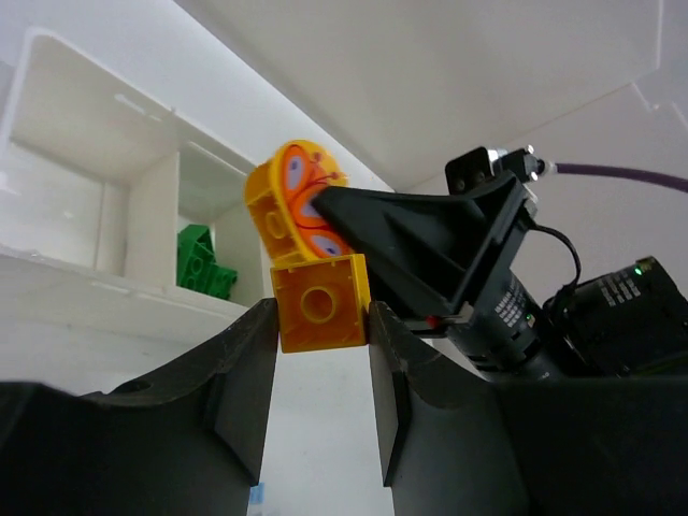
distance camera point (474,194)
[1] 0.36 m [2] 0.57 m [3] 0.14 m [4] 0.22 m
[4]
Between point (134,313) and point (301,83), what's closest to the camera?
[1] point (301,83) [2] point (134,313)
[2]
Tell me which of point (234,153) and point (223,476) is more distant from the lens.
[1] point (223,476) [2] point (234,153)
[2]
Camera distance of point (438,65)?
[1] 0.68 m [2] 1.20 m
[1]
